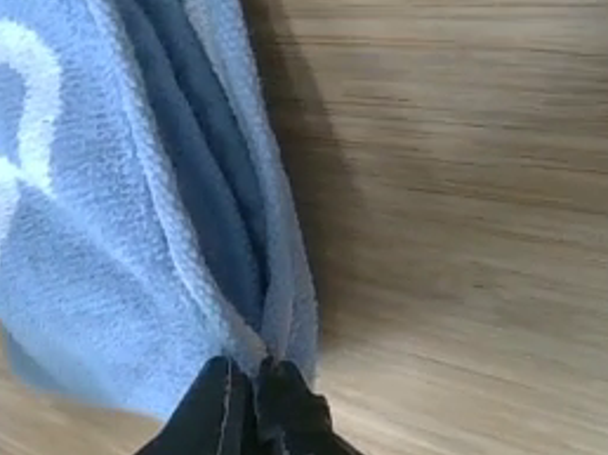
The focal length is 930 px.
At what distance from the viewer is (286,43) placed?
140 millimetres

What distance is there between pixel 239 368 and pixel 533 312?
4.4cm

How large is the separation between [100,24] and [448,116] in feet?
0.176

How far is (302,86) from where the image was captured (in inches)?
5.61

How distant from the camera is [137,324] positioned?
170 mm

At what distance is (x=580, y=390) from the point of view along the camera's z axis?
0.139 m

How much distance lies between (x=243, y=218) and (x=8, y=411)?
20.2 cm

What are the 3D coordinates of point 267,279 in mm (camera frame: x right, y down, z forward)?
(-6, 9, 151)

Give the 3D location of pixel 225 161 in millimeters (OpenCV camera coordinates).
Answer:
(-13, -10, 148)

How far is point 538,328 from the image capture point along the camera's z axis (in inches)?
5.43

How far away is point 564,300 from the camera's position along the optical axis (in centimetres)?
13.2

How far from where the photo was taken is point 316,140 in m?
0.147

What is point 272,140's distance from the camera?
0.142 metres

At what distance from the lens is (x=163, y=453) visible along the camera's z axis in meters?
0.097

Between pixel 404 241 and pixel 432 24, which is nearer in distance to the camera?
pixel 432 24

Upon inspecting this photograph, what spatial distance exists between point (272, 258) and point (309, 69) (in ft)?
0.100

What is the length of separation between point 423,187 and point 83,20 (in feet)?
0.191

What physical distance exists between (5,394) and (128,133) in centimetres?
19.3

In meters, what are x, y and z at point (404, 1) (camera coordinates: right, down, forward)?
(0.013, -0.030, 0.123)
